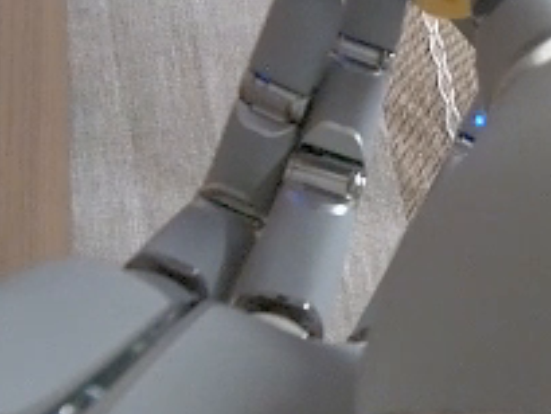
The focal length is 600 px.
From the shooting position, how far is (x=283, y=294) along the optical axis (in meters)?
0.118

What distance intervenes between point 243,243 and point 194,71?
390 mm

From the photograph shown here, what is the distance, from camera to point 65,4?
0.519m

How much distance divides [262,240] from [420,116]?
372 millimetres

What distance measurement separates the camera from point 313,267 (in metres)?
0.121

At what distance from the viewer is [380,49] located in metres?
0.131

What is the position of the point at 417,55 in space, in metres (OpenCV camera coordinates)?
(0.117, -0.116, 0.480)

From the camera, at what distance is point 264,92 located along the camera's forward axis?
0.424 feet

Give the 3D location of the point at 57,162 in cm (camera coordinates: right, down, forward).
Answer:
(-13.5, -2.8, 47.1)

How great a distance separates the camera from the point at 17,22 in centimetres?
43.8

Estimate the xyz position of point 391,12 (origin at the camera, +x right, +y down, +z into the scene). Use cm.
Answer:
(2.5, -3.9, 12.8)

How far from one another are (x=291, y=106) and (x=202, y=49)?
391 millimetres

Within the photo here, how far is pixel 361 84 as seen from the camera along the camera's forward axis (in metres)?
0.131

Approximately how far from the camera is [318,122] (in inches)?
5.11

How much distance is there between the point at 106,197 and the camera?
48.8cm
